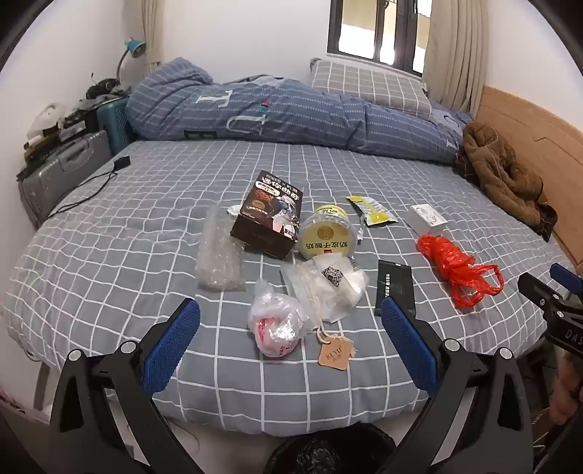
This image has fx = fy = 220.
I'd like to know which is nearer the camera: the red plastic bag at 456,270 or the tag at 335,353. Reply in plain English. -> Looks like the tag.
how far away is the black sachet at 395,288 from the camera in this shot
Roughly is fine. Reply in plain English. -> Depth: 30 cm.
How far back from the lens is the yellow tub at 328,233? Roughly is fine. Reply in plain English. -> That's 32 cm.
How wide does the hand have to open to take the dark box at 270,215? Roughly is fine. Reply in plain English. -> Probably around 9 cm.
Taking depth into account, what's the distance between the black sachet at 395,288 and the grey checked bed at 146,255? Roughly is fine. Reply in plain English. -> ~40 cm
